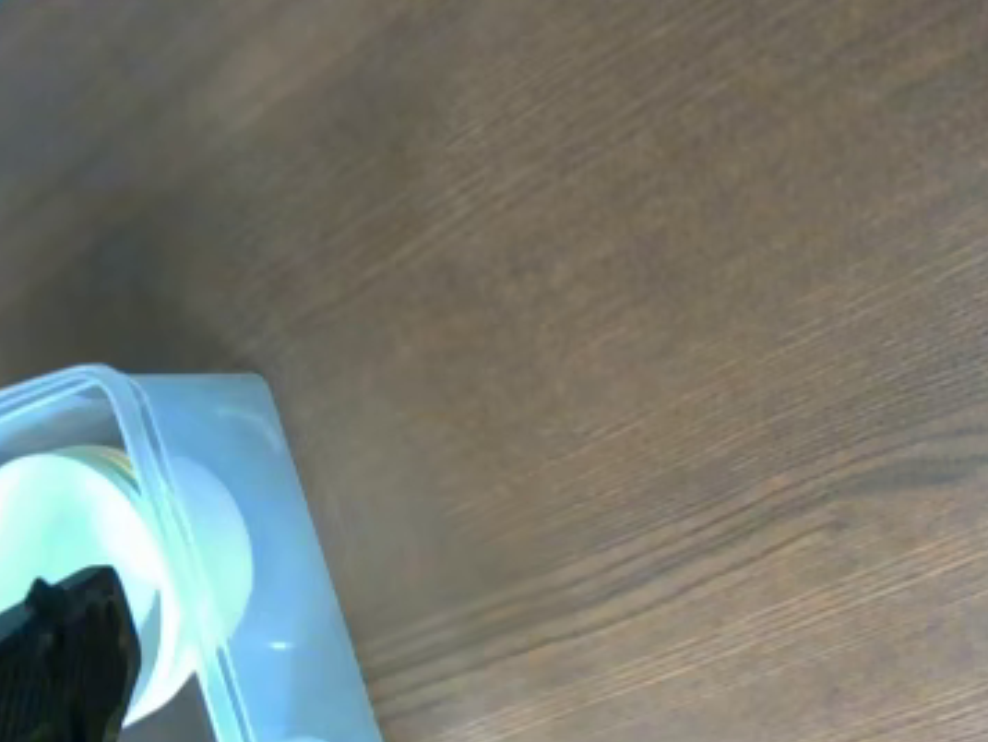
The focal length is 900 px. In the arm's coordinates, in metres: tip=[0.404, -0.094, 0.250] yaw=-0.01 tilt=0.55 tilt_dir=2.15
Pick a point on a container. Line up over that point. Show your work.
Container: at (261, 724)
Where the gripper would land: (791, 395)
Gap right in the image ≈ -0.181 m
Gap up in the image ≈ -0.119 m
Image right, in the arm's axes = (cos(yaw), sin(yaw)) = (cos(-0.01), sin(-0.01)) = (1.000, -0.010)
Image up, in the arm's axes = (-sin(yaw), cos(yaw)) = (0.010, 1.000)
Move = gap right * image right + gap up * image up = -0.181 * (1.000, -0.010) + (-0.119) * (0.010, 1.000) = (-0.182, -0.117) m
Goal = tip + move = (0.404, -0.094) + (-0.182, -0.117) = (0.222, -0.211) m
Length of the move = sqrt((-0.182)^2 + (-0.117)^2) = 0.216 m
Lined up before moving (within 0.02 m)? 0.216 >= 0.02, so no
